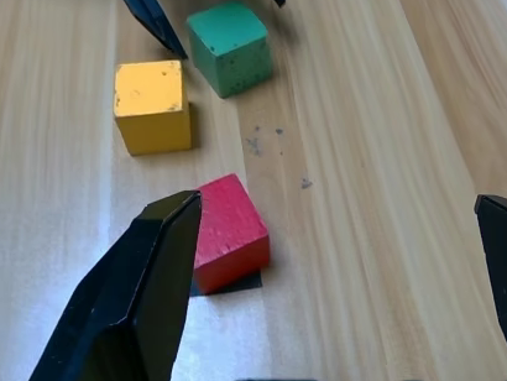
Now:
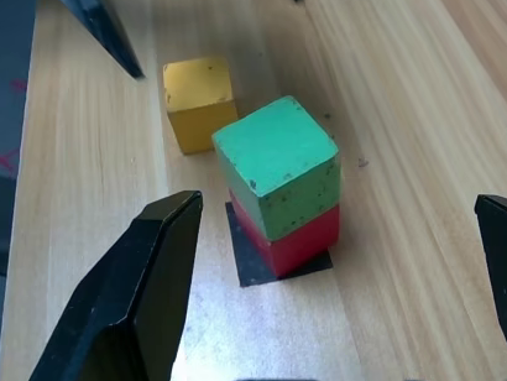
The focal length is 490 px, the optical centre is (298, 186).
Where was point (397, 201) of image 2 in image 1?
[334, 226]
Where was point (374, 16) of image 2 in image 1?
[340, 31]
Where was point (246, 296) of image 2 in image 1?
hidden
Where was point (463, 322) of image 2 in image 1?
[377, 354]
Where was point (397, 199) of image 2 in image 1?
[334, 225]
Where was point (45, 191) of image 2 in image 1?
out of view
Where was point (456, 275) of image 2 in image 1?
[378, 307]
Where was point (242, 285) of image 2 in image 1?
hidden
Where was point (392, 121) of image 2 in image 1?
[341, 144]
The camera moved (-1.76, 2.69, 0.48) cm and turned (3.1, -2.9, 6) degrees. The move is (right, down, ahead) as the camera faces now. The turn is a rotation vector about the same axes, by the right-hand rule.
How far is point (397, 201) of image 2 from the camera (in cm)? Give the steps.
Same point in image 1: (334, 226)
Lens distortion: small
Corrected for the turn = (334, 226) rotated by (-3.1, 2.9, -6) degrees = (365, 248)
Shift in y = 248 - 201 = 47 px
Pixels from centre = 248 - 186 = 62 px
Depth = (focal length * move down - pixels from centre * move ahead) / shift = (490 * 2.69 - 62 * 0.48) / 47 = (1318.1 - 29.76) / 47 = 1288.34 / 47 = 27.4 cm
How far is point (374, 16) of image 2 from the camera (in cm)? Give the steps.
Same point in image 1: (340, 31)
Lens distortion: small
Corrected for the turn = (340, 31) rotated by (-3.1, 2.9, -6) degrees = (349, 54)
Shift in y = 54 - 16 = 38 px
Pixels from centre = 54 - 186 = -132 px
Depth = (focal length * move down - pixels from centre * move ahead) / shift = (490 * 2.69 - (-132) * 0.48) / 38 = (1318.1 - (-63.36)) / 38 = 1381.46 / 38 = 36.4 cm
